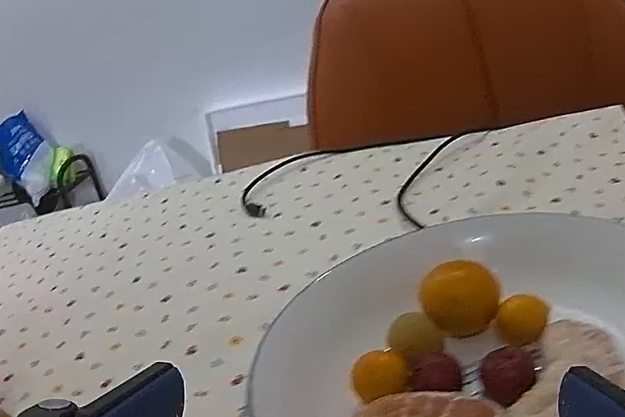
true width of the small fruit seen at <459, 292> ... 1.5 inches
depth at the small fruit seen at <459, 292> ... 10.6 inches
